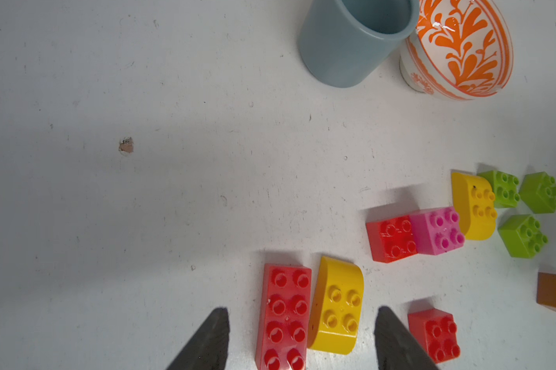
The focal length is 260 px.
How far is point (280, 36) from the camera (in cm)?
24.6
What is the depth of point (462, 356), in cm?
23.9
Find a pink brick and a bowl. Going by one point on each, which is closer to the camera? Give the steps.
Pink brick: pixel (436, 233), depth: about 21.2 cm
Bowl: pixel (457, 54), depth: about 28.2 cm
Compare the depths: 21.2 < 28.2
Closer to the camera: pink brick
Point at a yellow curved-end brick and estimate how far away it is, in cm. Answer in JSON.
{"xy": [340, 285], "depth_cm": 19.9}
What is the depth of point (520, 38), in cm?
36.3
